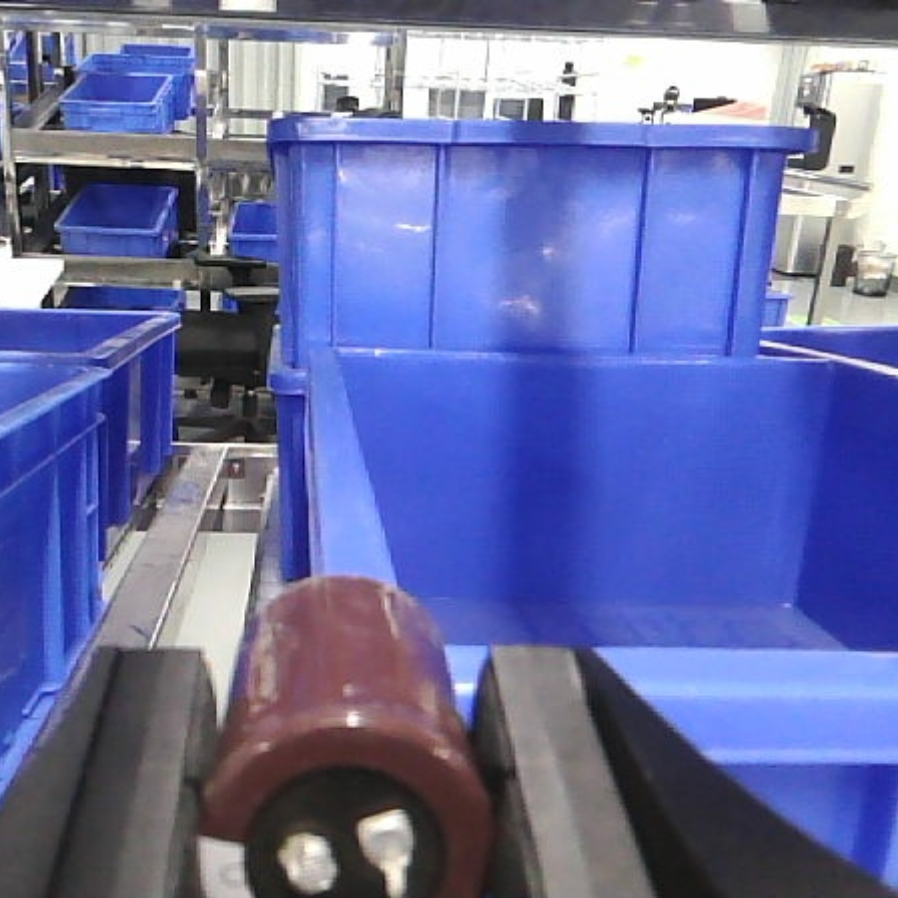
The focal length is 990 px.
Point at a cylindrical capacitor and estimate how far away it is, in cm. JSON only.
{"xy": [345, 846], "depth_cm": 9.1}
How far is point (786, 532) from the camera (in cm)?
65.0
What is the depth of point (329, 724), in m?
0.090
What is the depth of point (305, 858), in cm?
9.1
